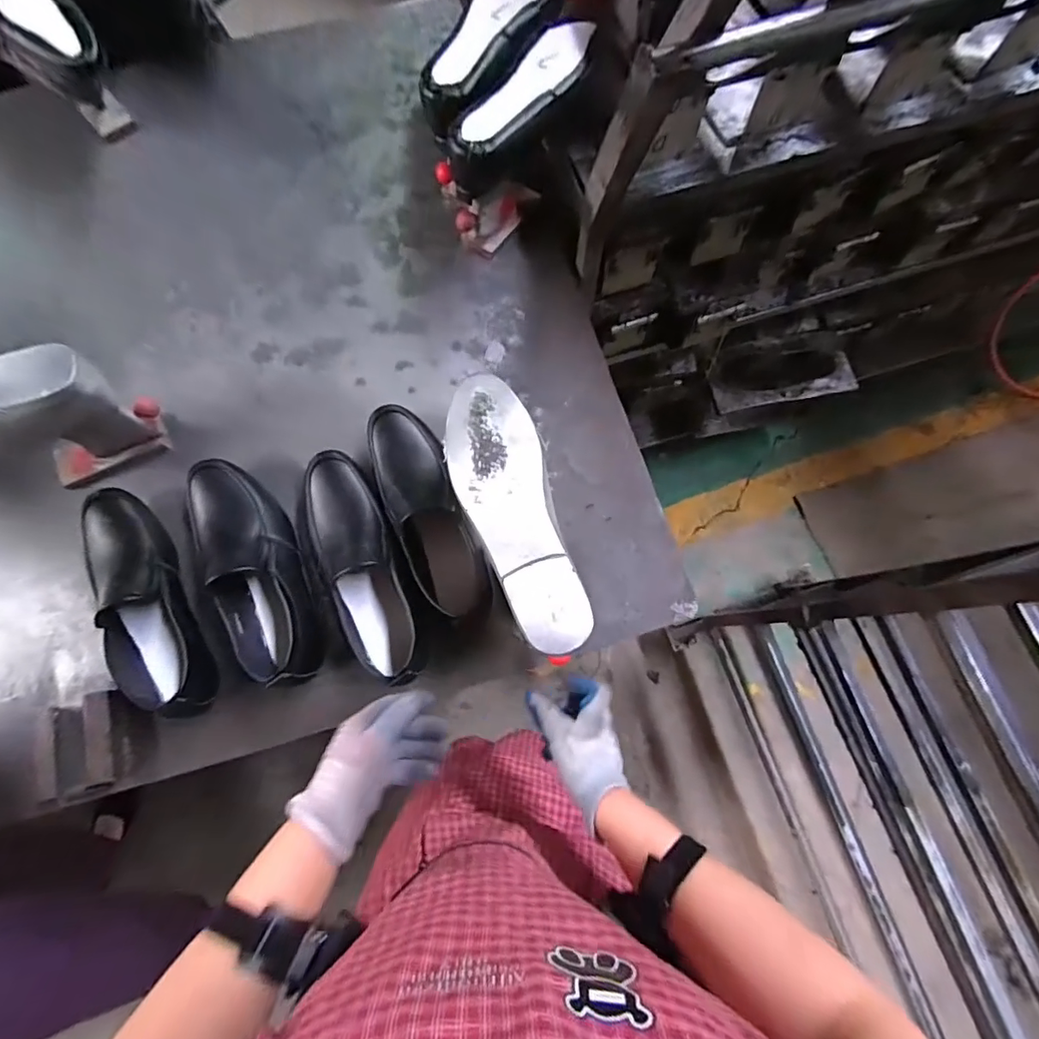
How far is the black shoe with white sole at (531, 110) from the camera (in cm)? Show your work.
Edges: (596, 28), (452, 178)
Real size across the line of sight: about 27.3 cm
Apparent size = sqrt((596 - 452)^2 + (178 - 28)^2) = 208 px
Focal length: about 510 px
Depth = focal length * real size / apparent size = 510 * 27.3 / 208 = 66.9 cm
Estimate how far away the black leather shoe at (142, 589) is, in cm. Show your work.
Edges: (100, 489), (180, 717)
Real size across the line of sight: about 29.1 cm
Apparent size = sqrt((180 - 100)^2 + (717 - 489)^2) = 242 px
Depth = focal length * real size / apparent size = 510 * 29.1 / 242 = 61.3 cm
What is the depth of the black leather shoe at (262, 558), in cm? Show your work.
Edges: (216, 460), (283, 684)
Real size across the line of sight: about 28.5 cm
Apparent size = sqrt((283 - 216)^2 + (684 - 460)^2) = 234 px
Depth = focal length * real size / apparent size = 510 * 28.5 / 234 = 62.1 cm
